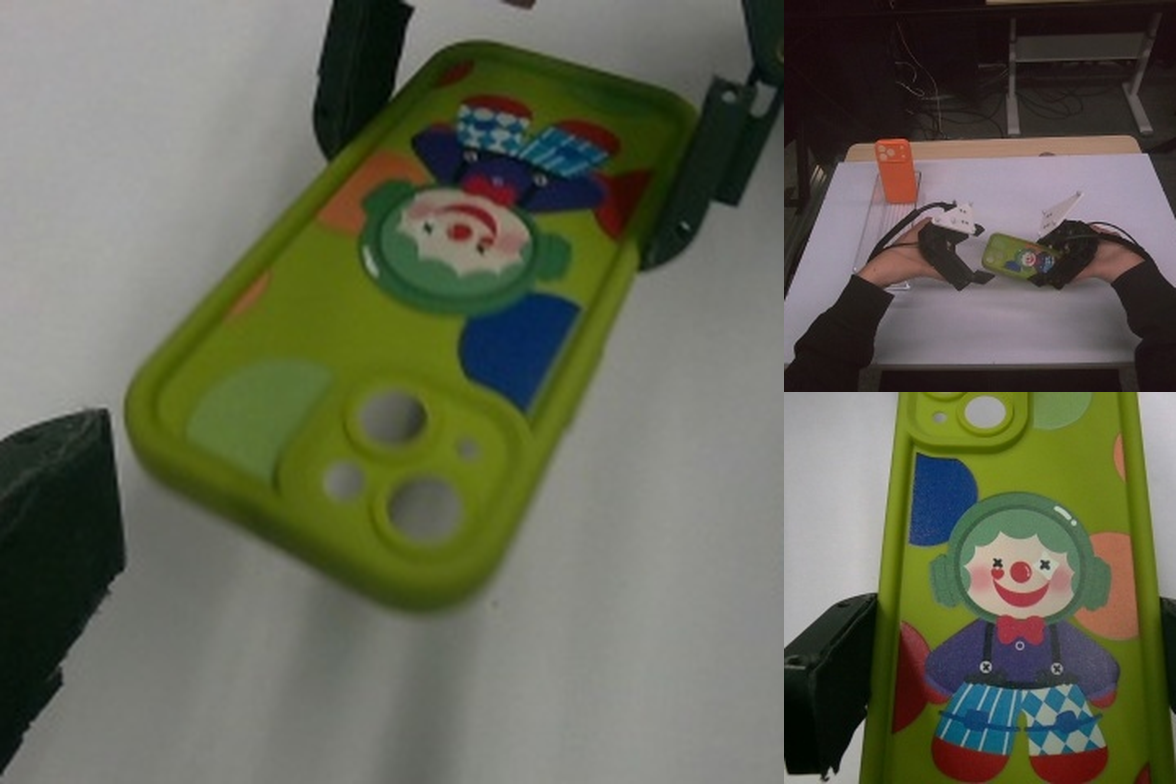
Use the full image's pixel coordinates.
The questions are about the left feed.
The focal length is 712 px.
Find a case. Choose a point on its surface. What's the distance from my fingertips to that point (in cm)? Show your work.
Where the fingertips would meet: at (452, 439), depth: about 11.4 cm
Case: at (419, 328), depth: about 14.2 cm
Forward = object depth - fingertip depth = 14.2 - 11.4 = 2.8 cm
Right of the fingertips: about -0.4 cm
Down from the fingertips: about -2.0 cm
Total distance = sqrt(forward^2 + right^2 + down^2) = sqrt(2.8^2 + (-0.4)^2 + (-2.0)^2) = 3.5 cm
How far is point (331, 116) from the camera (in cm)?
17.6
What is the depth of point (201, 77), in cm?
30.4
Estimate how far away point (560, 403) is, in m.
0.133
